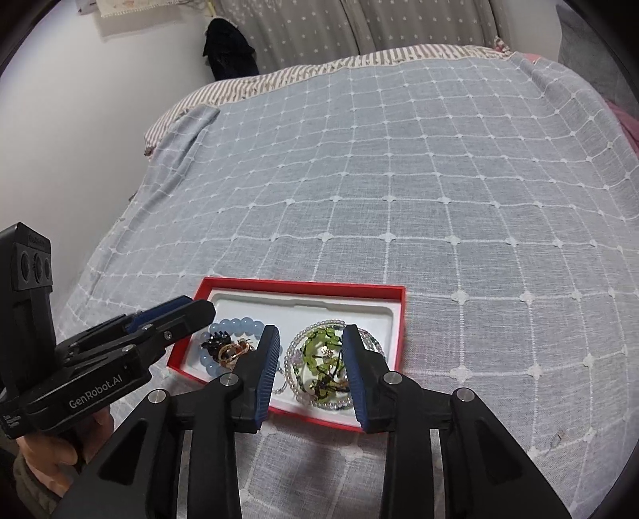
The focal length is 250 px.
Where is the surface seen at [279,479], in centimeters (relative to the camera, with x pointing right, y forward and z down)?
(-2.6, 14.0, 16.5)

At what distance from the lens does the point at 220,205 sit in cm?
43.4

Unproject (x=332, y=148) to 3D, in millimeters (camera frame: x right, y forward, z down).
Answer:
(40, 446, -242)

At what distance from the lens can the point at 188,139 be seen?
0.688 m

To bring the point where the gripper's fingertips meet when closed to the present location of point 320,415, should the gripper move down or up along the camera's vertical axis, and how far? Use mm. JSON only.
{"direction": "down", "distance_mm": 50}

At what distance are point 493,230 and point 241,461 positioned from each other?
342mm

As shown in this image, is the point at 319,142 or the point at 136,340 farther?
the point at 319,142

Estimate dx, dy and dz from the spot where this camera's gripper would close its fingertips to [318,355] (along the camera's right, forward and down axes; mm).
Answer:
(3, 33, 23)

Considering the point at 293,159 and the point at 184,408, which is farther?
the point at 293,159

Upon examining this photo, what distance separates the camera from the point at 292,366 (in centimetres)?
16.5

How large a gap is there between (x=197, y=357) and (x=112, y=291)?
1.285 ft

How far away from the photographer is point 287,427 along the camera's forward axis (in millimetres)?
169

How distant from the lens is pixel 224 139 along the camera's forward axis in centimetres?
67.8

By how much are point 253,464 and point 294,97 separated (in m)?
0.837

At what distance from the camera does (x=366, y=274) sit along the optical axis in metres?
0.239

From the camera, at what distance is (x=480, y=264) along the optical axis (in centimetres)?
20.3

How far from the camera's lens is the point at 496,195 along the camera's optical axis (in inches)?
9.84

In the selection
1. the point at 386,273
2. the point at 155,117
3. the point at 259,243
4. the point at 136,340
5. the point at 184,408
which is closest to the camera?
the point at 184,408

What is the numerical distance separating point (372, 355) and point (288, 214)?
0.278 metres

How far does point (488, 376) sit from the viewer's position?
0.140 meters

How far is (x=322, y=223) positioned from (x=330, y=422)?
0.237 m

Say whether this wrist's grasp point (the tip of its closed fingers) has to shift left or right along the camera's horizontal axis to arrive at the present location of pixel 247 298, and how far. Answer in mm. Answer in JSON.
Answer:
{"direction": "left", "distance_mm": 58}

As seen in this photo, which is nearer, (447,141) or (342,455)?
(342,455)

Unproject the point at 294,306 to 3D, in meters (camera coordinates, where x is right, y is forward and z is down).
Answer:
(-0.015, 0.193, 0.029)

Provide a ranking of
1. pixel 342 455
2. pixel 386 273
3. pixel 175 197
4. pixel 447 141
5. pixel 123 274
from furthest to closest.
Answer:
pixel 175 197 > pixel 123 274 > pixel 447 141 > pixel 386 273 > pixel 342 455

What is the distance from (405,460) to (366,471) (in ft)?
0.436

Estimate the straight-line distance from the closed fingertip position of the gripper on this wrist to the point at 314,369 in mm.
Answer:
41
